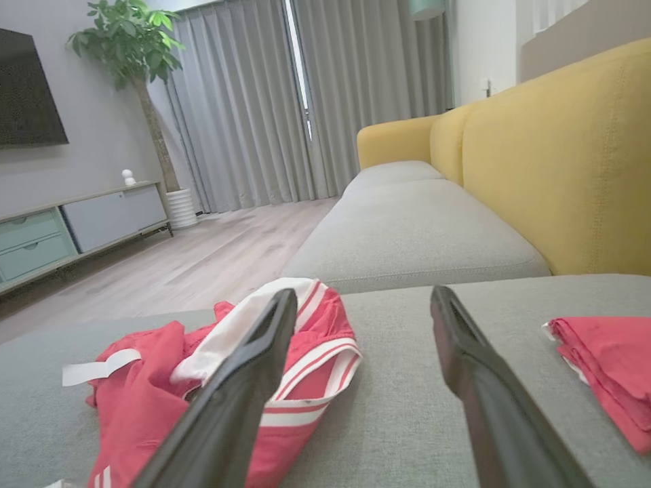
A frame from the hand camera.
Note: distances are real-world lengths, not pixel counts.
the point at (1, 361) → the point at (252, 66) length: 12 feet.
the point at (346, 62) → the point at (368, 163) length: 4 feet.
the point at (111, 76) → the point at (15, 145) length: 4 feet.
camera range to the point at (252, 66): 12 feet.
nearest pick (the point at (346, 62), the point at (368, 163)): The point at (368, 163).
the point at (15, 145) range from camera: 7 feet.
